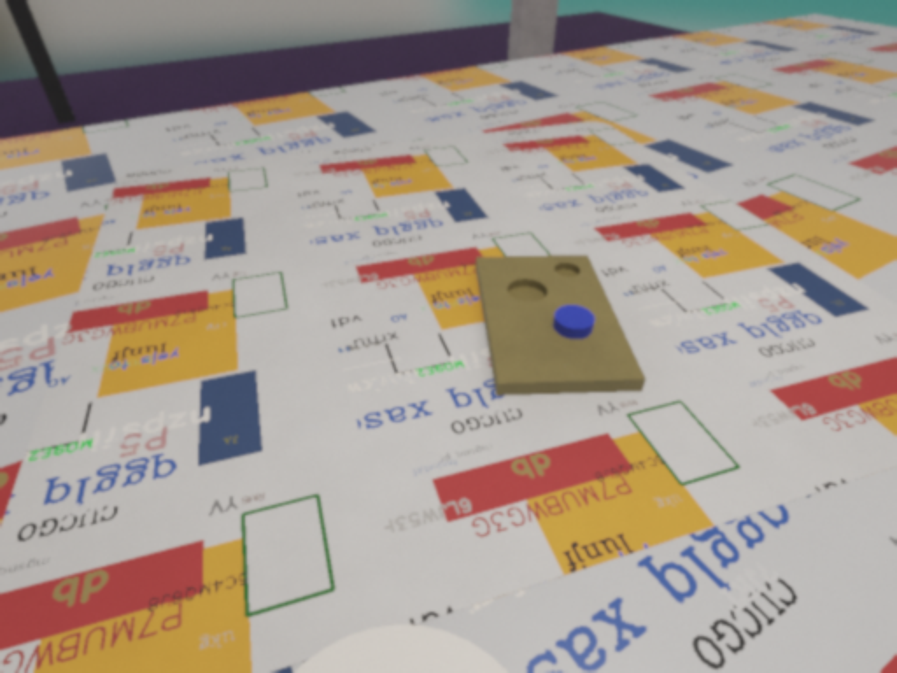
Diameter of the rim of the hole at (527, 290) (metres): 0.02 m
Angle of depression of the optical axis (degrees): 39°
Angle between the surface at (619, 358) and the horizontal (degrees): 0°
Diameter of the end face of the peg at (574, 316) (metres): 0.02 m
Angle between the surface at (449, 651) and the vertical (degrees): 90°
